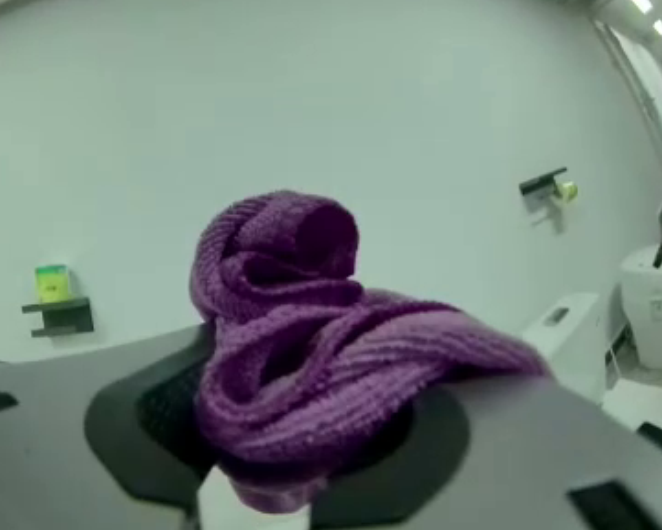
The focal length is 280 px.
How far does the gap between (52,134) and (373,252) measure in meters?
1.128

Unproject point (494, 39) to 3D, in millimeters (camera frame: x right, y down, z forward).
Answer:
(1000, -1167, 1158)

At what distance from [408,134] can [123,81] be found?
103.8 centimetres

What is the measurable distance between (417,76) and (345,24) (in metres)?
0.373

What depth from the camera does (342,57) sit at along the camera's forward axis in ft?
2.829

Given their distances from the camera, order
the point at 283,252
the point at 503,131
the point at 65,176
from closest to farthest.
1. the point at 283,252
2. the point at 65,176
3. the point at 503,131

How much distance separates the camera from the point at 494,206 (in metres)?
1.041

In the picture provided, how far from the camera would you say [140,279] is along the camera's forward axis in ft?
2.177

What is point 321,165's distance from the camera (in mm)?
827

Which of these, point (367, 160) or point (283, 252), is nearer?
point (283, 252)

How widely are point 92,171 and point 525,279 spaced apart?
1.607 meters

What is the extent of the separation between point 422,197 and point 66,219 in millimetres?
1148

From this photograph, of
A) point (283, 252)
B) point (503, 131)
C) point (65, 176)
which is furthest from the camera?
point (503, 131)

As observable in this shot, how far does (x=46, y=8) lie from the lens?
17.76 inches

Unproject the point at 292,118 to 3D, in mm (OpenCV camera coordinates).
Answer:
(-114, -469, 800)

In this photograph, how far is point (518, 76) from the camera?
1179 mm

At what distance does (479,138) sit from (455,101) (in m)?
0.183

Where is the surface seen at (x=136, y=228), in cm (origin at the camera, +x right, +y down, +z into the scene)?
(-54.1, -7.8, 65.8)

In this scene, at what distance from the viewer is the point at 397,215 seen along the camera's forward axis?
90.3cm

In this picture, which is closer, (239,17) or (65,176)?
(65,176)

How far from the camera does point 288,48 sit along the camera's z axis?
798 millimetres

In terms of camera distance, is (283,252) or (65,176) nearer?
(283,252)

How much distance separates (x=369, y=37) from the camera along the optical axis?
35.61 inches
